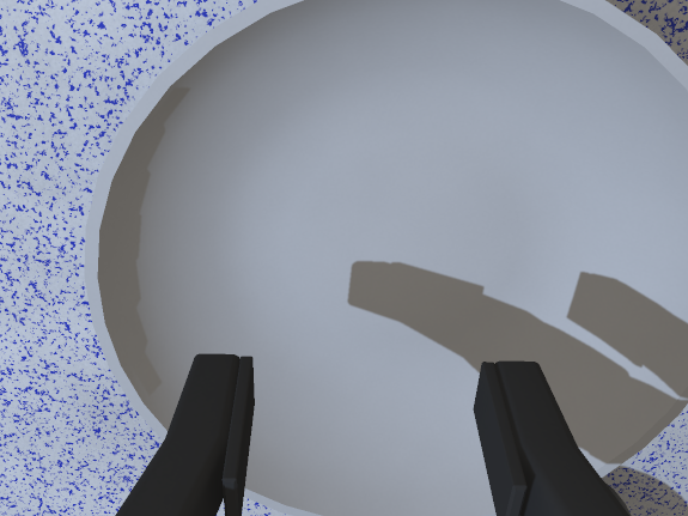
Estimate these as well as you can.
From the viewpoint of this photo, pixel (201,139) is 16.8 centimetres away.
The distance between the camera and pixel (163,296) comes out to 18.6 centimetres.
The bowl located at (419,231) is at a depth of 19.2 centimetres.
Looking through the camera, pixel (650,387) is about 19.0 centimetres away.
In camera coordinates, pixel (352,157) has a depth of 18.2 centimetres.
The z-distance from the camera to pixel (13,316) is 20.8 centimetres.
